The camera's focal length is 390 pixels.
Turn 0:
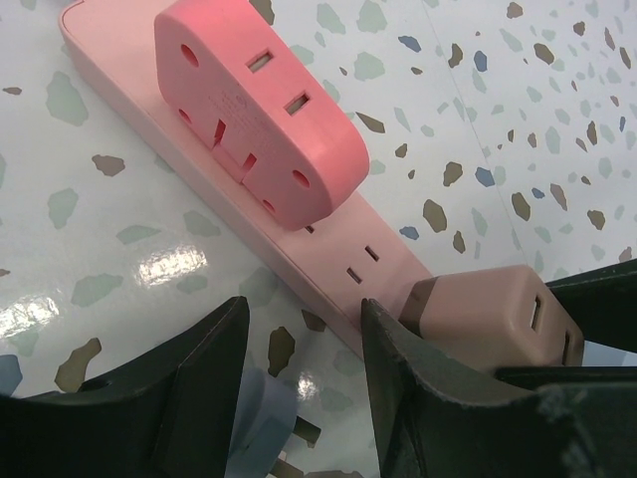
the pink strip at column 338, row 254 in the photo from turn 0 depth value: 0.151 metres
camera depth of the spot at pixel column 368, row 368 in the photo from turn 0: 0.121 metres
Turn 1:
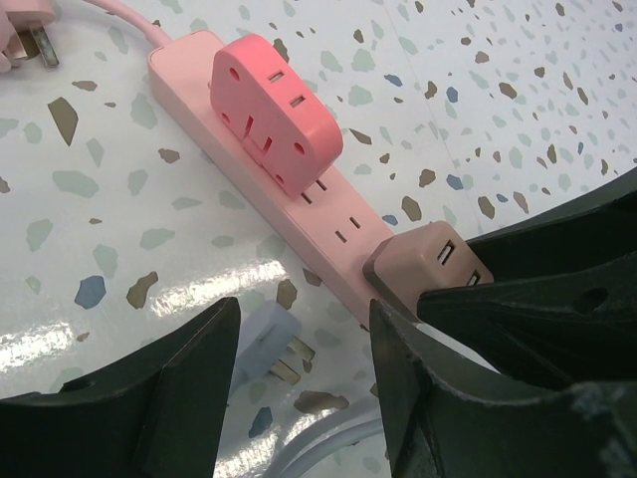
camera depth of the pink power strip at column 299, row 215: 0.203 metres
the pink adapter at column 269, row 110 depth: 0.156 metres
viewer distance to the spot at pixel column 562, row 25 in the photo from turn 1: 0.423 metres
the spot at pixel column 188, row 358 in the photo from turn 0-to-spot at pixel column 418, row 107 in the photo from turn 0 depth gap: 0.135 metres
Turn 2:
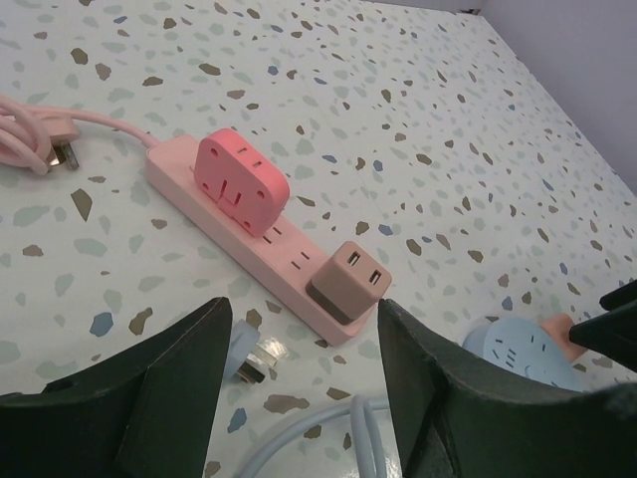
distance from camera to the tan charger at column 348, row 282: 0.243 metres
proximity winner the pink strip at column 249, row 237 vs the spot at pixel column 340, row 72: the pink strip at column 249, row 237
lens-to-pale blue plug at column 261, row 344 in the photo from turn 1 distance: 0.171 metres
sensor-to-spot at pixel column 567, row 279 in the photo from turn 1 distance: 0.111 metres
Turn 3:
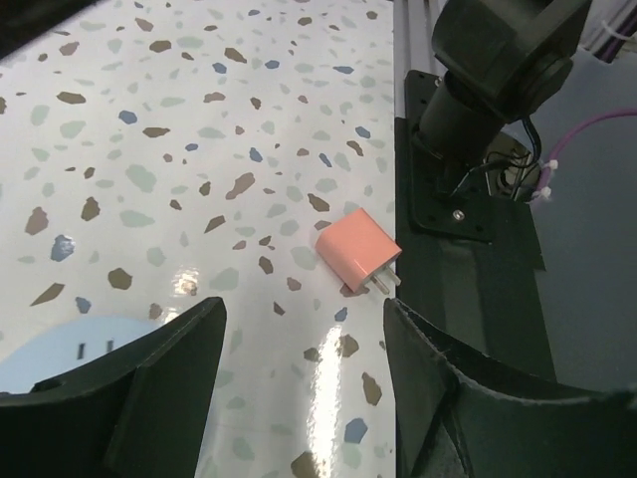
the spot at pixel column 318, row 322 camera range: 0.252 metres
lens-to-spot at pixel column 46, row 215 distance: 0.248 metres
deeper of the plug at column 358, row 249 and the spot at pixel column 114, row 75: the spot at pixel column 114, row 75
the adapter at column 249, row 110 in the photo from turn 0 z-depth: 0.093 metres
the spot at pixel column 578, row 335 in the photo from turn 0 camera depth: 0.122 metres
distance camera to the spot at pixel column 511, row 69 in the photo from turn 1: 0.362 metres
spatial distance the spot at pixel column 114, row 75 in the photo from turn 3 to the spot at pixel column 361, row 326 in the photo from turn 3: 0.289 metres
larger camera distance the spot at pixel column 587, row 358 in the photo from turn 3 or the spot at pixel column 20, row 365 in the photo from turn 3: the spot at pixel column 587, row 358 in the photo from turn 3
